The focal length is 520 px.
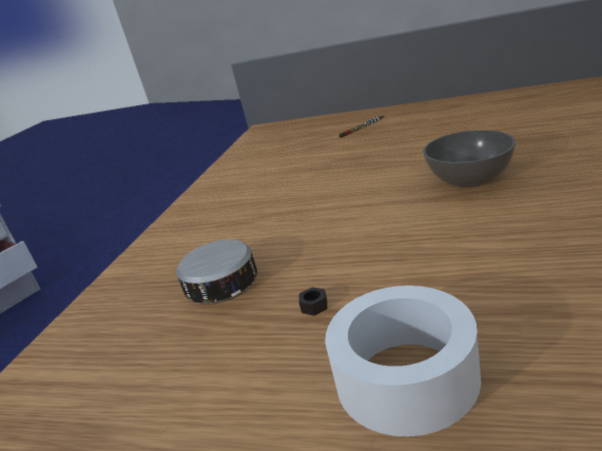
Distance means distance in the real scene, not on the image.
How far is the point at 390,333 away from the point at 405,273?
110 millimetres

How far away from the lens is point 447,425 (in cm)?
35.1

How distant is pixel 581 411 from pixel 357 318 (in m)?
0.16

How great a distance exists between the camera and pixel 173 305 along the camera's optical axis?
22.35 inches

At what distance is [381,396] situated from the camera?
34.0 centimetres

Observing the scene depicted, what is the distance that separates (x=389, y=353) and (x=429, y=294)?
6.2cm

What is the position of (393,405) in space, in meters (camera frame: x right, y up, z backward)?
(0.061, -0.119, -0.341)

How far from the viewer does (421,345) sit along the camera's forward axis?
427mm

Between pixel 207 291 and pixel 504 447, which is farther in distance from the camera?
pixel 207 291

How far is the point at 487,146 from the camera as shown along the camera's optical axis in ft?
2.29

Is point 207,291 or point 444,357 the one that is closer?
point 444,357

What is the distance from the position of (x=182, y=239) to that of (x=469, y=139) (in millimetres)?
418

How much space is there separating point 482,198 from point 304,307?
0.28 m

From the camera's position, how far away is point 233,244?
58.6cm

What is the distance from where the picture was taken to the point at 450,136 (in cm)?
71.1

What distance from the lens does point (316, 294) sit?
0.51m

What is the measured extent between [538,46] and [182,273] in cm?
79.0

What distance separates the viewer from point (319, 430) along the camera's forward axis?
0.37 m

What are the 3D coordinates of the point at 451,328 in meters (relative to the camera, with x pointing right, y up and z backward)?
(0.109, -0.075, -0.373)

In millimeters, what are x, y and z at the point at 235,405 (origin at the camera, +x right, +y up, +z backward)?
(-52, -144, -414)
